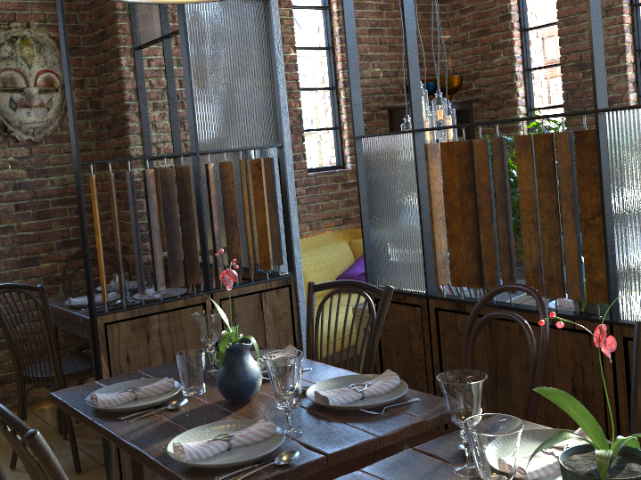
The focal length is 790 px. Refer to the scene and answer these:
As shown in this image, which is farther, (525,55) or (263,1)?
(525,55)

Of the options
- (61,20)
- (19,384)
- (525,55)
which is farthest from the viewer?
(525,55)

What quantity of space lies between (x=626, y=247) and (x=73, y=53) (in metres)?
3.61

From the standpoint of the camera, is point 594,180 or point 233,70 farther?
point 233,70

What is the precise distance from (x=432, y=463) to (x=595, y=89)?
1153 millimetres

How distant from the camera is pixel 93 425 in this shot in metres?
2.10

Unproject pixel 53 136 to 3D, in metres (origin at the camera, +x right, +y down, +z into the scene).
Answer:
(-1.62, -0.62, 4.65)

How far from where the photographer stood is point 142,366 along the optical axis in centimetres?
317

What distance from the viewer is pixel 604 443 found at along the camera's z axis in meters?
1.23

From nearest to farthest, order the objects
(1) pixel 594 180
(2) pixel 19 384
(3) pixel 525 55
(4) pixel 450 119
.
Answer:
(1) pixel 594 180 → (2) pixel 19 384 → (4) pixel 450 119 → (3) pixel 525 55

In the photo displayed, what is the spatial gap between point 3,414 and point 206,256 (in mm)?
1745

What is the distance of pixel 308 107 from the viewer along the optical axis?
234 inches

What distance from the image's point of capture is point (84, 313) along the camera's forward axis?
12.0 feet

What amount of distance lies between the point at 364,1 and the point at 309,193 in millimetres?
1599

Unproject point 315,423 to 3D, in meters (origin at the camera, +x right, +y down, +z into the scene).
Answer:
(-0.01, 0.45, 1.95)

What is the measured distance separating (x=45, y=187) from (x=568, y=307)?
3.13 m

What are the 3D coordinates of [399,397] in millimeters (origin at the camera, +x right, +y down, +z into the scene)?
(206, 409, 2089)

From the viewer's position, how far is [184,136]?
4.78 metres

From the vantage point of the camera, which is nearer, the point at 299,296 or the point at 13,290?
the point at 13,290

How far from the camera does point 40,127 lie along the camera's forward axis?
15.0 ft

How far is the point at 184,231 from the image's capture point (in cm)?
328

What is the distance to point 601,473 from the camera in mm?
1170

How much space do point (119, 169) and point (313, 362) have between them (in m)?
2.69
